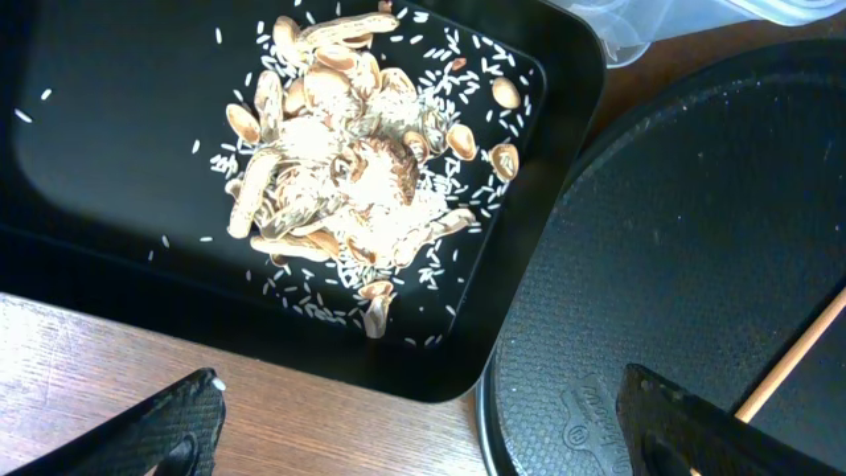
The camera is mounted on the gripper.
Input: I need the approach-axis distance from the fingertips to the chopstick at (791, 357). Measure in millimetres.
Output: That'd be 147 millimetres.
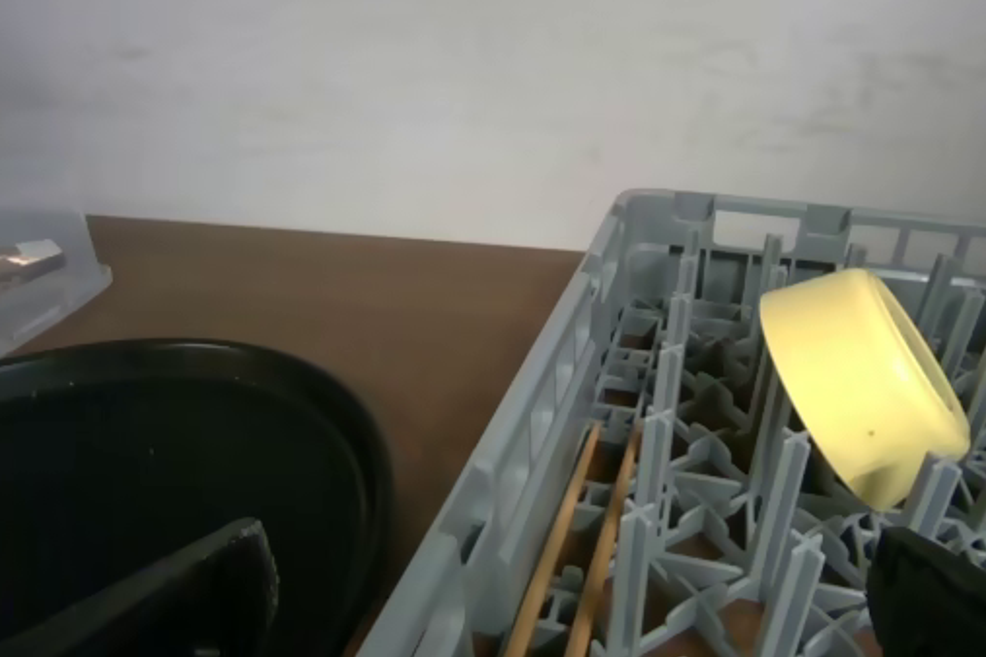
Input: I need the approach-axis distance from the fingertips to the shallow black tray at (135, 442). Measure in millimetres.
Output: That'd be 235 millimetres.
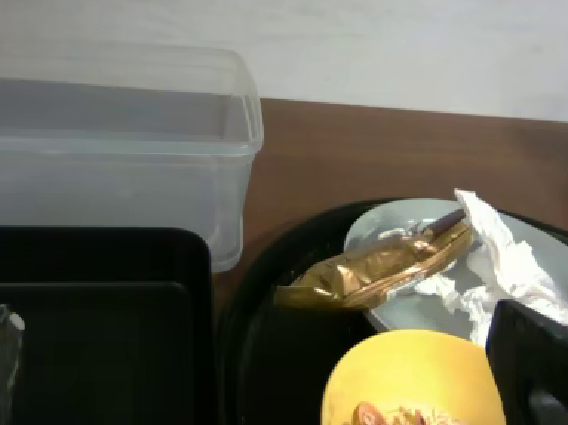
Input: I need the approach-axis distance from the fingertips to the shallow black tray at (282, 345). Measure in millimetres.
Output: That'd be 147 millimetres.
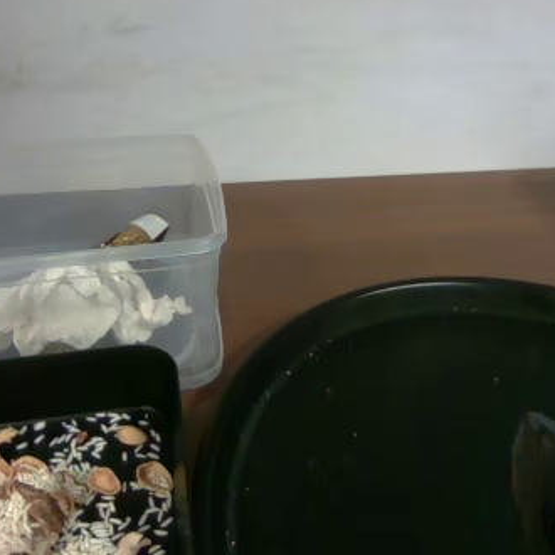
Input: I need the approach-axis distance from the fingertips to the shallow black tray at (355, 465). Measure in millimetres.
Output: That'd be 144 millimetres.
